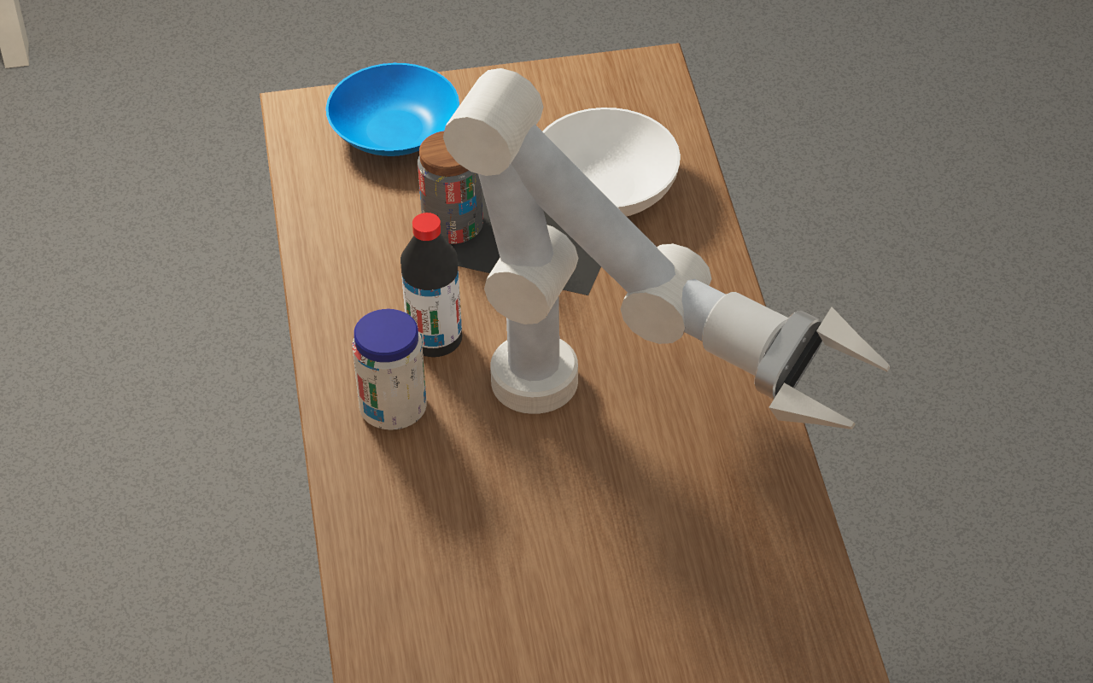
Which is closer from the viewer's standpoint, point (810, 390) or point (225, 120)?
point (810, 390)

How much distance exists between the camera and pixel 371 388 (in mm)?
2420

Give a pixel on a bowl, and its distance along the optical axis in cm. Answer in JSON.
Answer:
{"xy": [619, 154], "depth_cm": 275.6}

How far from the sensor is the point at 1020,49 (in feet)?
13.992

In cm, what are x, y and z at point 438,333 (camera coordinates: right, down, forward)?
(-12.0, -0.9, 251.5)

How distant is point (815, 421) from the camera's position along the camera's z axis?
2314 millimetres

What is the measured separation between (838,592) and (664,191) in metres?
0.576

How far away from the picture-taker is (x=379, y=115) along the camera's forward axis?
2819mm

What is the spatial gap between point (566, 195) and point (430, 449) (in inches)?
13.39

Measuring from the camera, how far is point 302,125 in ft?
9.232

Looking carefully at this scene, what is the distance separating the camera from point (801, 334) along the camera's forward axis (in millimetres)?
2323

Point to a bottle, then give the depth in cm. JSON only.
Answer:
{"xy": [432, 287], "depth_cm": 246.1}

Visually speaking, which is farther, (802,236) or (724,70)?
(724,70)

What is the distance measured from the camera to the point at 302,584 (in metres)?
3.428

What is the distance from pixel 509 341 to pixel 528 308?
0.091 meters

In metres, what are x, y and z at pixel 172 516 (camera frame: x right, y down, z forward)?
(-0.580, 0.272, 3.522)

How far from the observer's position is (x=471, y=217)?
8.659ft

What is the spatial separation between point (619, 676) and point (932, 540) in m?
1.329

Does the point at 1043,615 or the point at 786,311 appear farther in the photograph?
the point at 786,311
